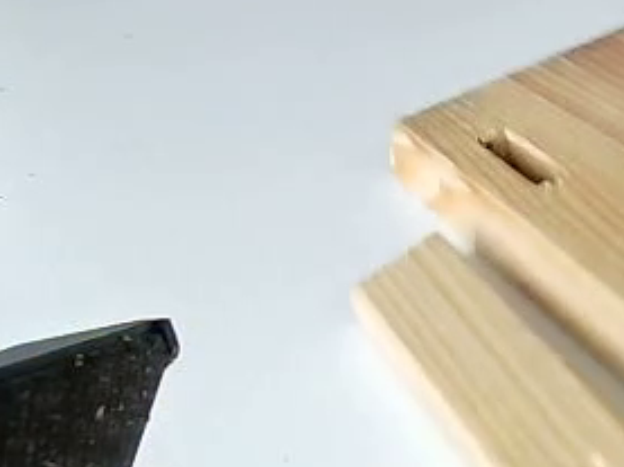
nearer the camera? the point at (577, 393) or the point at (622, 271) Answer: the point at (577, 393)
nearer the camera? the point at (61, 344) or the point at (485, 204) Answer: the point at (61, 344)
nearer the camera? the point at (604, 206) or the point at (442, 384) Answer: the point at (442, 384)
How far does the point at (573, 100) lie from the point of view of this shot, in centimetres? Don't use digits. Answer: twenty-eight centimetres
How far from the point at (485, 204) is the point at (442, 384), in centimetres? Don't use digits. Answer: eight centimetres
